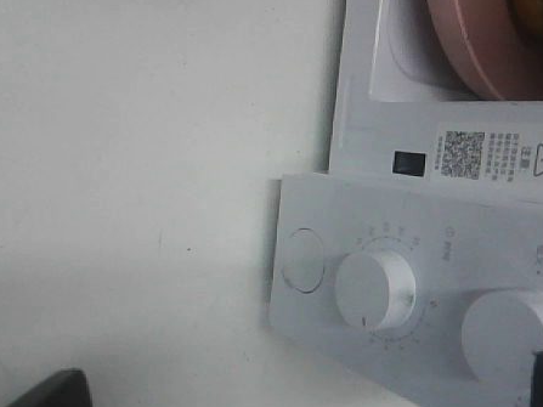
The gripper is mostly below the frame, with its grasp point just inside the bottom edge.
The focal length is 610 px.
* **jaw tip to the round button distance:** 19.9 centimeters
* **hand-frame displacement to the dish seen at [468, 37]:** right 9.1 centimeters, then up 6.0 centimeters, then forward 23.4 centimeters
